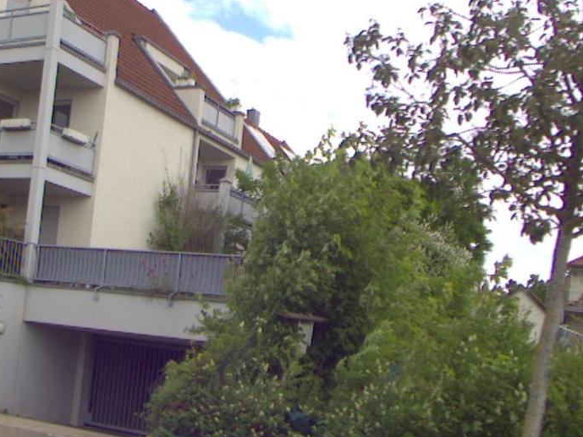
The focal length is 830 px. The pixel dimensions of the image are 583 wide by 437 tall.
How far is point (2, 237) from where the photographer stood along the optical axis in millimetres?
17895

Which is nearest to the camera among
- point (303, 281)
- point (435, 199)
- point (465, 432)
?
point (435, 199)

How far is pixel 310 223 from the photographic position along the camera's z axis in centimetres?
1021

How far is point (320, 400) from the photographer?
9.76m

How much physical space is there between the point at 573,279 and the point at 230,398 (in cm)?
463

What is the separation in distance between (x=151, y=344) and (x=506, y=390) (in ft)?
44.9

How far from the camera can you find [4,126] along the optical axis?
19574 millimetres

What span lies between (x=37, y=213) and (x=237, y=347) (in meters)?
11.5

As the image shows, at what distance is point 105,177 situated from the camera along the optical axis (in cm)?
2133

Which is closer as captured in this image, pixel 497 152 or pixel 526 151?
pixel 526 151

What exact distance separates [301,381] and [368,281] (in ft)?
4.95

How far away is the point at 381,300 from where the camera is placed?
32.0 ft

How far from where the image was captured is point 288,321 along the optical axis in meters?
9.84

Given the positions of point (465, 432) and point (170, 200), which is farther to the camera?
point (170, 200)

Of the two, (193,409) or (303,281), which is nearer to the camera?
(193,409)

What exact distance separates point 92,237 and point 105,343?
2648 millimetres

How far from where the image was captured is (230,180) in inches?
1103

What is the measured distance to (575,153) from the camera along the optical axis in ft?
15.9

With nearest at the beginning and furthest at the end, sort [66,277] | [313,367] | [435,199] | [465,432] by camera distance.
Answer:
[435,199], [465,432], [313,367], [66,277]

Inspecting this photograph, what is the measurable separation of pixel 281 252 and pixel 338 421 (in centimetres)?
307

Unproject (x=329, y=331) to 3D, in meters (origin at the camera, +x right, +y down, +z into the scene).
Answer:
(0.47, 1.37, 10.60)

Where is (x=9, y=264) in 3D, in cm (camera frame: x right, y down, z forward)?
(-667, 101, 1916)

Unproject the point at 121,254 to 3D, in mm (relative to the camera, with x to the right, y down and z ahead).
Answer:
(-3693, 741, 17899)
